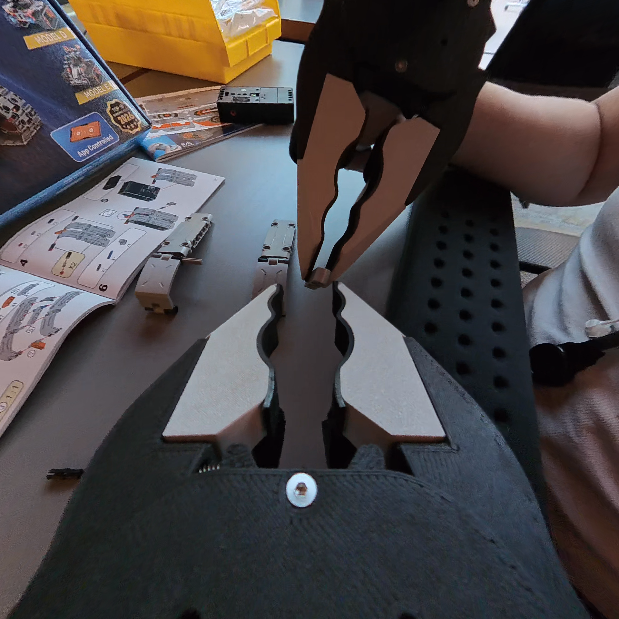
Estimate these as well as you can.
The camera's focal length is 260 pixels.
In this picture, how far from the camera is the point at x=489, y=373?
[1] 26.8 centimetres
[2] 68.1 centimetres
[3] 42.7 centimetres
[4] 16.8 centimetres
4
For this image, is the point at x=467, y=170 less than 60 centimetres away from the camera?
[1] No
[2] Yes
2
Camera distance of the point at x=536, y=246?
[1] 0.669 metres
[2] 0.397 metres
2
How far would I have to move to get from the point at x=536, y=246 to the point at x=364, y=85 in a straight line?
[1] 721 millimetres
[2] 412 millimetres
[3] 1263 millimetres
2
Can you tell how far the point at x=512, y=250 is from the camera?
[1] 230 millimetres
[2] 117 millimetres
1
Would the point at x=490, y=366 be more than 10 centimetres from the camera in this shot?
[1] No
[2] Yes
2
